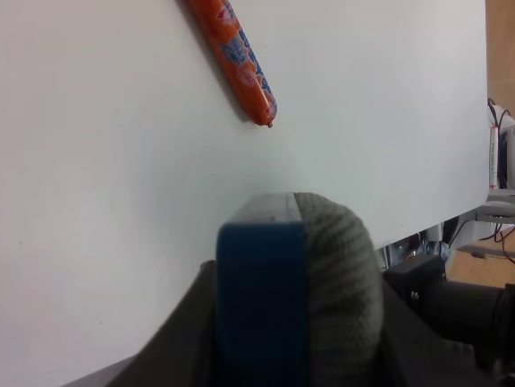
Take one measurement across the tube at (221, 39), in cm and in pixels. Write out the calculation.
Actual size ≈ 3.1 cm
Opposite edges: (209, 46), (242, 30)
Size in the image = √((242 - 209)² + (46 - 30)²) = 37 px
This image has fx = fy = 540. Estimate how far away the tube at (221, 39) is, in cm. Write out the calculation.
Depth = focal length · actual size / size in the image = 540 · 3.1 / 37 = 45.2 cm
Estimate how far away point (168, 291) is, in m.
0.44
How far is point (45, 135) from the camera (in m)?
0.36
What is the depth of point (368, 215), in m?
0.65
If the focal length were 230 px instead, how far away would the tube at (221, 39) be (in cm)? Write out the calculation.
Depth = focal length · actual size / size in the image = 230 · 3.1 / 37 = 19.3 cm
